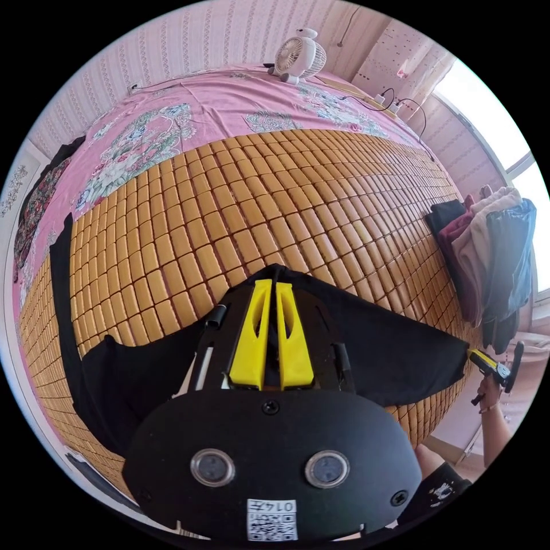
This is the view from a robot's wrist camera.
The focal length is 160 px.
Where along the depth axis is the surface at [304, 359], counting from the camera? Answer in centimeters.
Measured from the camera, the surface at [304, 359] is 6.8 centimeters away.
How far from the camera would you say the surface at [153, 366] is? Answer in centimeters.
In camera coordinates, the surface at [153, 366] has a depth of 14.2 centimeters.
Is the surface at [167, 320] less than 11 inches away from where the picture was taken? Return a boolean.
True
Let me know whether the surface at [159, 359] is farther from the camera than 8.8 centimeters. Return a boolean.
True
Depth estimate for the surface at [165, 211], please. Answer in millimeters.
The surface at [165, 211] is at a depth of 174 millimeters.
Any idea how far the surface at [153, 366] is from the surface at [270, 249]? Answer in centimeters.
The distance from the surface at [153, 366] to the surface at [270, 249] is 20.1 centimeters.
